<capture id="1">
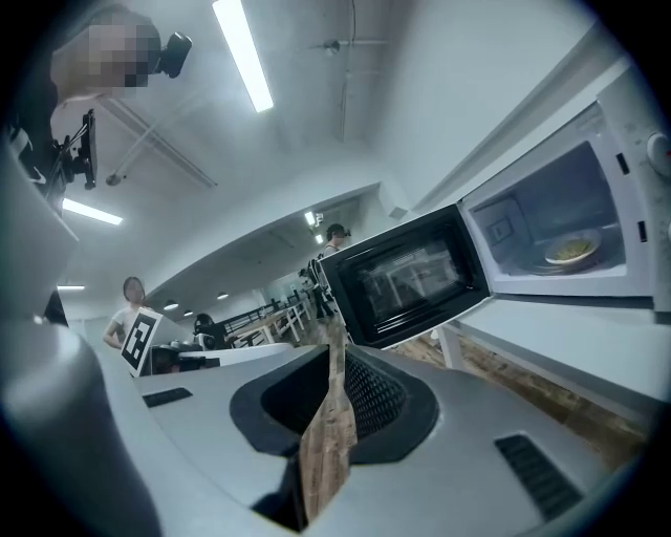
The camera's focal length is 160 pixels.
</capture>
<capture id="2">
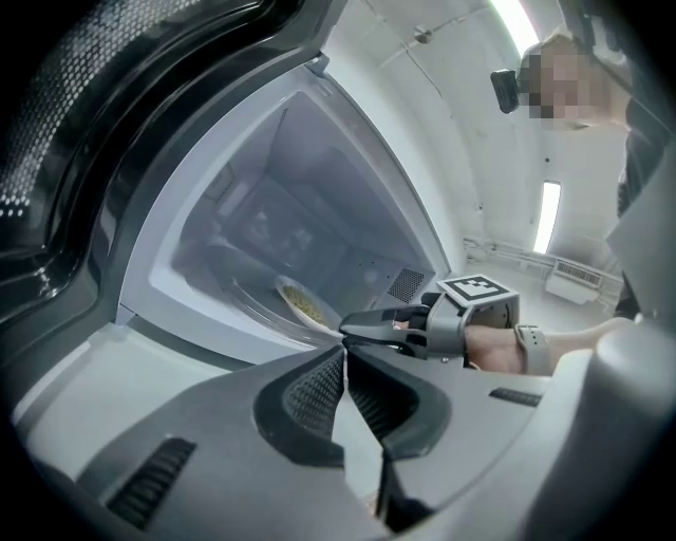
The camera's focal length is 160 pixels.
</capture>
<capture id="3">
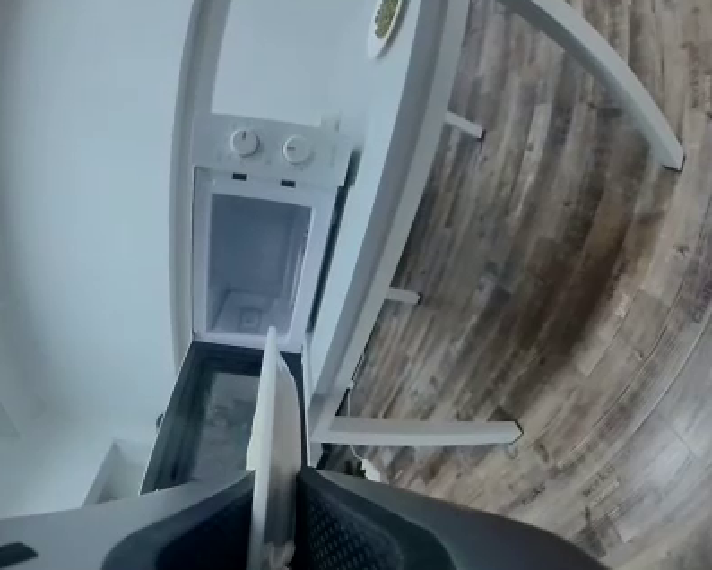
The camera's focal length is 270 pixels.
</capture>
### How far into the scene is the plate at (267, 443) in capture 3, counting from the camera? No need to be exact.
0.1 metres.

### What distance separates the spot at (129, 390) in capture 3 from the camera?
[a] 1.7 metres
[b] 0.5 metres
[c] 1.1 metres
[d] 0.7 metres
a

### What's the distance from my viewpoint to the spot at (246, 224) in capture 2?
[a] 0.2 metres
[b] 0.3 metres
b

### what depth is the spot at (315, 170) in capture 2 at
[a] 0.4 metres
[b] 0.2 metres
b

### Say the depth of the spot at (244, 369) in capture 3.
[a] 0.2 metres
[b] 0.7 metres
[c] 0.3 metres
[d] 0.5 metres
d

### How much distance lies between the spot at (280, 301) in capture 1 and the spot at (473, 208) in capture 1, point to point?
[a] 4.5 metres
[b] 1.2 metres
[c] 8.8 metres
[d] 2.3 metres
a

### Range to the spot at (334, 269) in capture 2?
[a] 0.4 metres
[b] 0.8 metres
a

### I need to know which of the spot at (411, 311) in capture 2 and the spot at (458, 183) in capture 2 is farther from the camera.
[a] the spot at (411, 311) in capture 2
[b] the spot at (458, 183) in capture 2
b

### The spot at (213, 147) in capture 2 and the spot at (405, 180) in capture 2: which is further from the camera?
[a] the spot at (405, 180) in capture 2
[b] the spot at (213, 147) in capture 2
a

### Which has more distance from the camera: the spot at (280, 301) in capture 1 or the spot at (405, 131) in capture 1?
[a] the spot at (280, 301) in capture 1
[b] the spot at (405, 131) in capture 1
a

